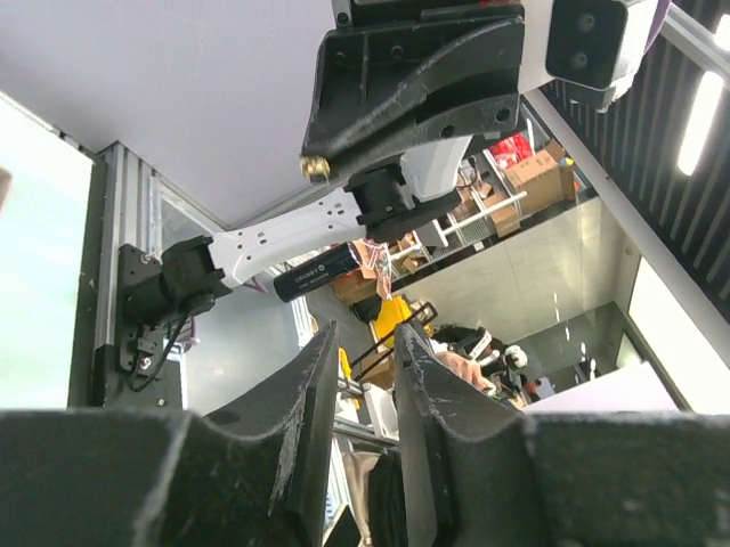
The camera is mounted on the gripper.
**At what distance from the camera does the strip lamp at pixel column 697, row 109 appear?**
2.86 m

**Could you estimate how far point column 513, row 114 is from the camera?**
0.24 m

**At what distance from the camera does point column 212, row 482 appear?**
0.04 m

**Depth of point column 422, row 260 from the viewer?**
4.92 m

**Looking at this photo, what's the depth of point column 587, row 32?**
0.22 m

